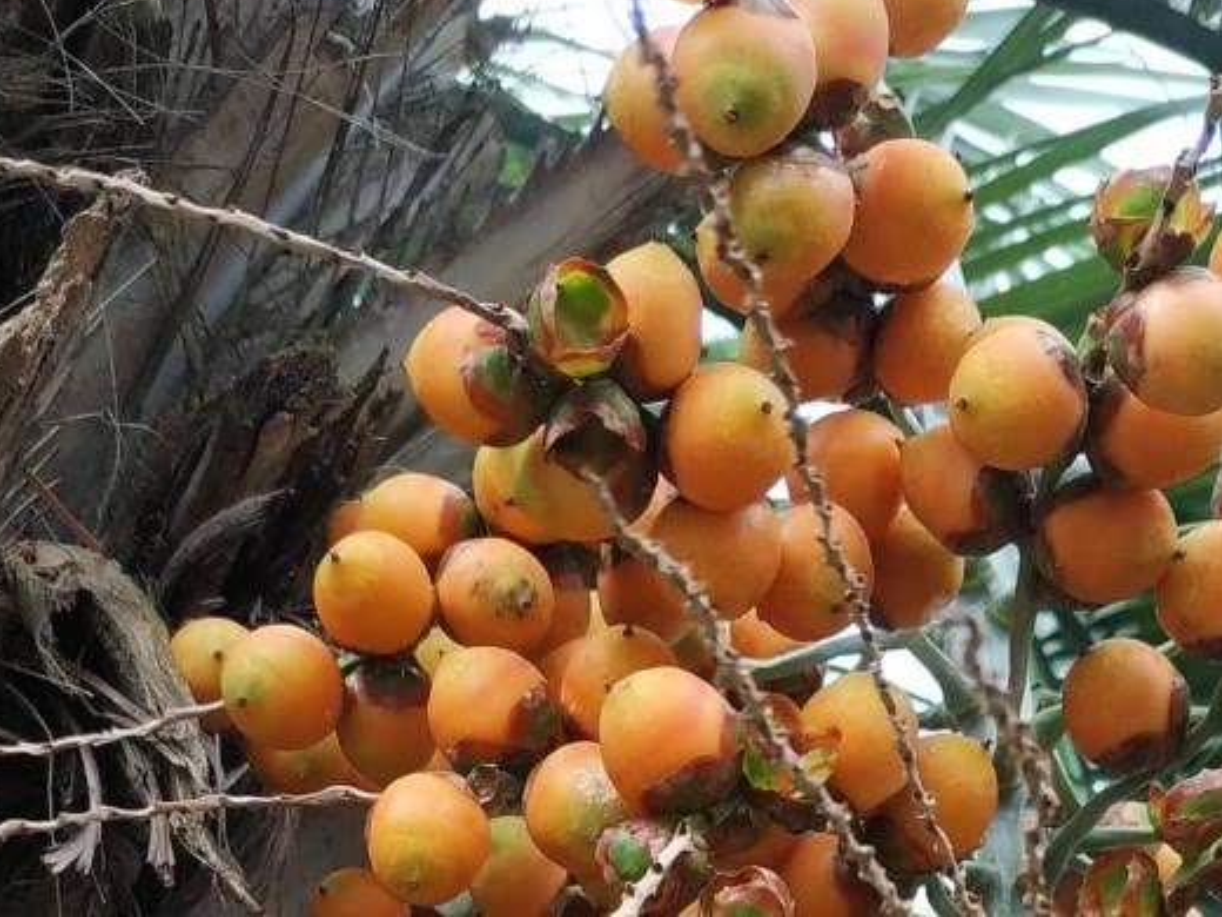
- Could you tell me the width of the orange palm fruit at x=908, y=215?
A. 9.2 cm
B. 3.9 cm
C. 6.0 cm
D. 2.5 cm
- B
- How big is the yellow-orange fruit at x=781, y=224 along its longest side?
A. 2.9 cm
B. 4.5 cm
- B
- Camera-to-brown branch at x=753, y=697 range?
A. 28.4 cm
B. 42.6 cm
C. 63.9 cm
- C
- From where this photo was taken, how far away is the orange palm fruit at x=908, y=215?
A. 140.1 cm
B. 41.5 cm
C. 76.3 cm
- C
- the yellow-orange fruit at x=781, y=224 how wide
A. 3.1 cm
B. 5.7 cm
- A
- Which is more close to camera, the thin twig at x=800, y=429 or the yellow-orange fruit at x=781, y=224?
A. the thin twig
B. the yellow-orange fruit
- A
